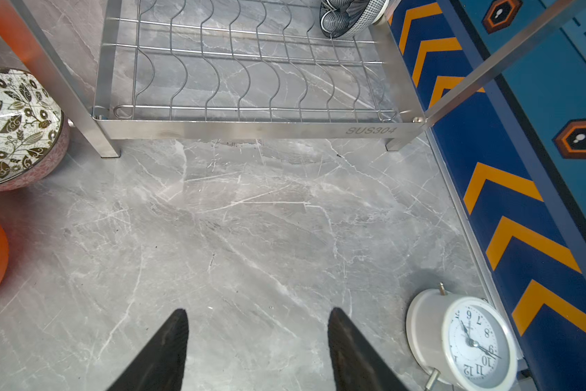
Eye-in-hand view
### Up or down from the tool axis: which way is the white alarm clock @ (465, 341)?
down

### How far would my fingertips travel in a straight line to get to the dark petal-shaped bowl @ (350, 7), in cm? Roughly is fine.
about 45 cm

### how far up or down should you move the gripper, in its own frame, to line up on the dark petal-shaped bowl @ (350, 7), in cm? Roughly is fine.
16 cm up

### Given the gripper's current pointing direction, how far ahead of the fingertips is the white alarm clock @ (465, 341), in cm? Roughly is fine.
about 8 cm

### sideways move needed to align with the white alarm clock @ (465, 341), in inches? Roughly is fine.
8 in to the right

